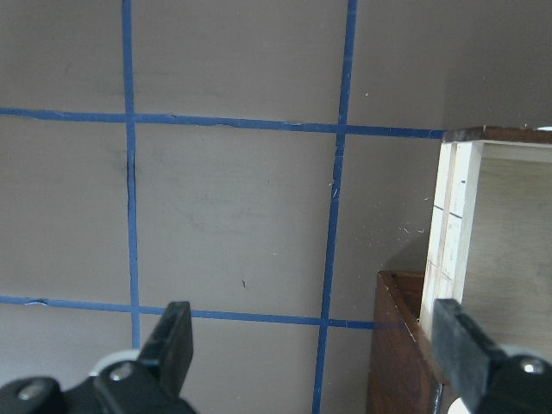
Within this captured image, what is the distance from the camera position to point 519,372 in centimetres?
9.4

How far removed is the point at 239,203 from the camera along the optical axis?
0.472 meters

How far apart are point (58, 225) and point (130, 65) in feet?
0.689

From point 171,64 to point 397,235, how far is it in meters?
0.321

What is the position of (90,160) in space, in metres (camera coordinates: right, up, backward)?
(-0.222, 0.053, -0.467)

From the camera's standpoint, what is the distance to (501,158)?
1.108ft

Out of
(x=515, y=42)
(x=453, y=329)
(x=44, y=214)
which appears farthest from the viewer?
(x=44, y=214)

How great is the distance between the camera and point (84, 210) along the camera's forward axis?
480mm

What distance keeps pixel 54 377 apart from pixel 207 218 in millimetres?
306

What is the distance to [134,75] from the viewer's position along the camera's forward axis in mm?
444

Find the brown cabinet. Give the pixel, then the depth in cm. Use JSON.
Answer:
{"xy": [400, 346], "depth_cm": 37.4}

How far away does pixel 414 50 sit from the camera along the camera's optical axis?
0.429m

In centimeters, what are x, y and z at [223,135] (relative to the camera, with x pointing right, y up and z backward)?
(-6.7, 7.9, -45.5)

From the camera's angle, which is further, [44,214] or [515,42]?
[44,214]

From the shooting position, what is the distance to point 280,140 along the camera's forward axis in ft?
1.490

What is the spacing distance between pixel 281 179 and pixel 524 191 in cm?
24.1

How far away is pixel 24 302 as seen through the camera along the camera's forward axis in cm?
51.0

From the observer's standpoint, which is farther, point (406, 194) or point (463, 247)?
point (406, 194)
